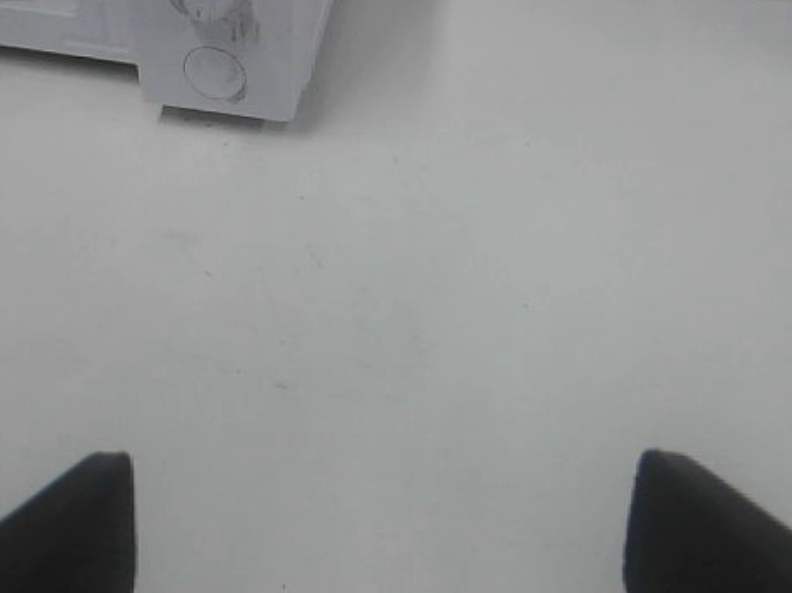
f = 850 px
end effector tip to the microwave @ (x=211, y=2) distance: 37.8cm.
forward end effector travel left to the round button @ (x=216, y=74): 40.8cm.
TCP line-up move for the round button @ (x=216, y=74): 8.9cm to the left, 1.3cm up.
